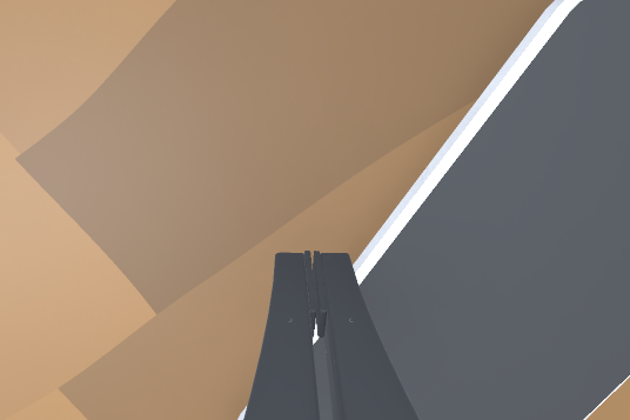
- gap fingertips the spot at pixel (435, 158): 3.9 centimetres.
- the spot at pixel (577, 101) ahead of fingertips along the gripper's pointing direction: 1.5 centimetres.
- the phone near (517, 247) side-to-side offset from the fingertips: 4.9 centimetres to the right.
- viewer distance to the phone near (517, 247): 10.7 centimetres.
- lateral correction for the spot at pixel (577, 101): 5.6 centimetres to the right.
